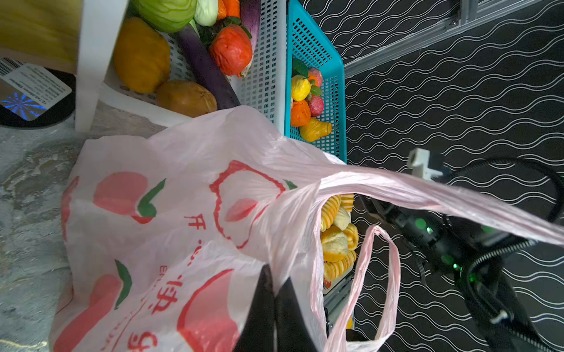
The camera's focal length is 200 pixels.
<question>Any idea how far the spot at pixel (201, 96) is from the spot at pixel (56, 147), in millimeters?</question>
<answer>Roughly 164 mm in a straight line.</answer>
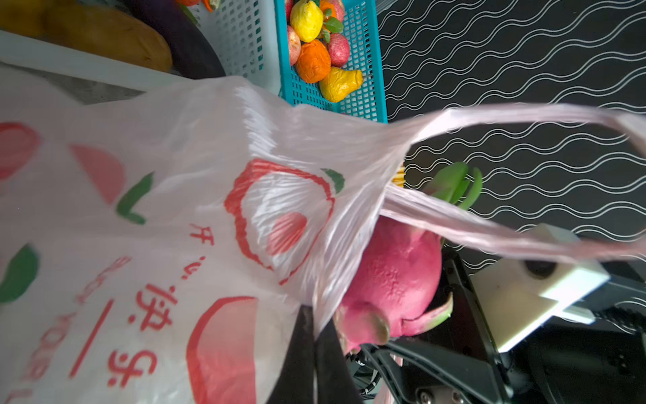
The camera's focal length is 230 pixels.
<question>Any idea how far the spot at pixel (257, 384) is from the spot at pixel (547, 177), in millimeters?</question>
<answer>Roughly 623 mm in a straight line.</answer>
